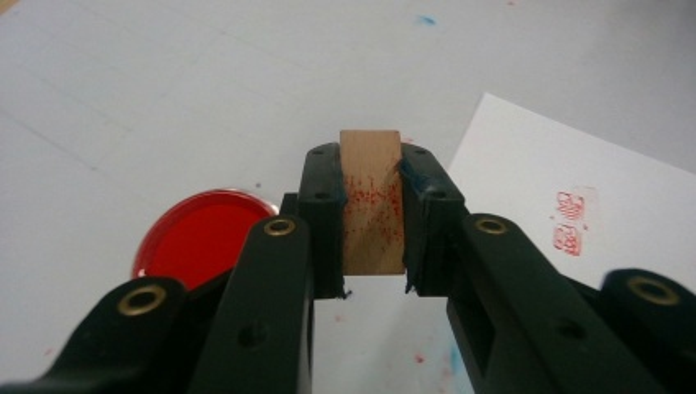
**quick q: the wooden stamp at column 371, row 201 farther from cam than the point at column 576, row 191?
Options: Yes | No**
No

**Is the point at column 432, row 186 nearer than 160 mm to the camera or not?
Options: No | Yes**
Yes

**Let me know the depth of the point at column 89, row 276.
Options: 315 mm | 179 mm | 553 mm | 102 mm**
179 mm

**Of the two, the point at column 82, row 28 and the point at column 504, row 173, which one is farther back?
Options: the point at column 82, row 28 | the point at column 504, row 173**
the point at column 82, row 28

